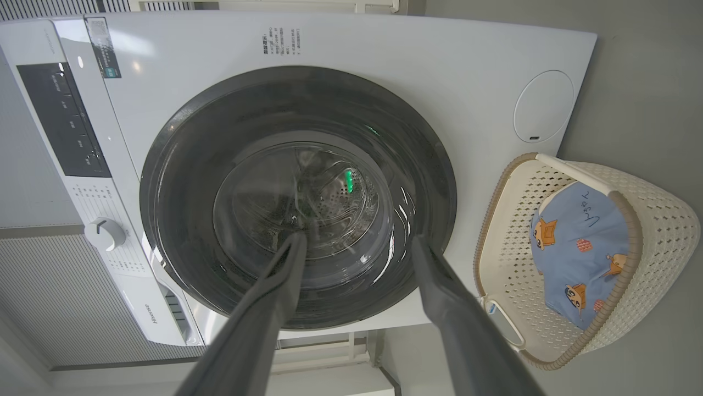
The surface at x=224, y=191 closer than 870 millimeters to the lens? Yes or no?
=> Yes.
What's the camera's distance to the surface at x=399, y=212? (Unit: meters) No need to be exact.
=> In this image, the depth of the surface at x=399, y=212 is roughly 0.44 meters.
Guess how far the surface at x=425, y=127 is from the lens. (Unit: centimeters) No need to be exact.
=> The camera sees the surface at x=425, y=127 at a depth of 35 centimeters.
